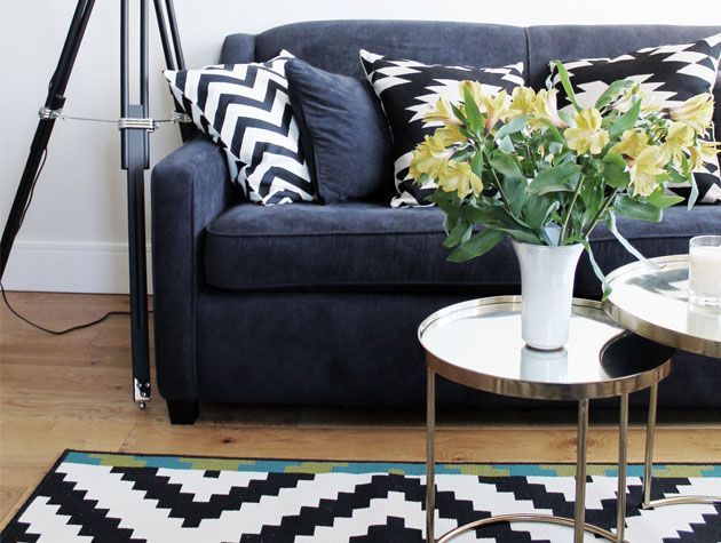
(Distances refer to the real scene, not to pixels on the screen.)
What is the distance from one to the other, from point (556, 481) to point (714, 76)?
118cm

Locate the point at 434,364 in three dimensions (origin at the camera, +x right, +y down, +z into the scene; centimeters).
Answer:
(11, 13, 130)

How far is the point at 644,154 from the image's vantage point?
1138mm

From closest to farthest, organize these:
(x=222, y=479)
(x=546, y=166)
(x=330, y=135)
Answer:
1. (x=546, y=166)
2. (x=222, y=479)
3. (x=330, y=135)

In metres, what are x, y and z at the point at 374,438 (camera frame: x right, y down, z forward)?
(0.03, 0.36, 1.97)

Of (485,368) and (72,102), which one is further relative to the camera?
(72,102)

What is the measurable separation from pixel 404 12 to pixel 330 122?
0.73 meters

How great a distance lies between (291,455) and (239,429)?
0.19 metres

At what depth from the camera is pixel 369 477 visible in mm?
1777

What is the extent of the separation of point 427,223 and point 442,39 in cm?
84

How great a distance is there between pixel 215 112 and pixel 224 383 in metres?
0.67

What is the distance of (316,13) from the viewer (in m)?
2.82

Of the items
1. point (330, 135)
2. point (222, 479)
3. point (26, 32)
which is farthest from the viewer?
point (26, 32)

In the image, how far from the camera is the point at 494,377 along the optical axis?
1.22m

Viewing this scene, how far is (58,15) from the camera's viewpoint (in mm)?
2885

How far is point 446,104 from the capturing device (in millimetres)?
1247

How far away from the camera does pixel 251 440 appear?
197 centimetres

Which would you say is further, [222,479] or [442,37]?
[442,37]

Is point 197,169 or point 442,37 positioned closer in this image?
point 197,169

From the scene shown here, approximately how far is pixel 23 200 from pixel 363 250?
40.7 inches

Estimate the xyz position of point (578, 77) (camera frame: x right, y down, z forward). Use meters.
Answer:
(0.57, -0.51, 2.38)

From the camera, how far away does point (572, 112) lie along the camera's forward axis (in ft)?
7.26

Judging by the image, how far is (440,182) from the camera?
1.19 m
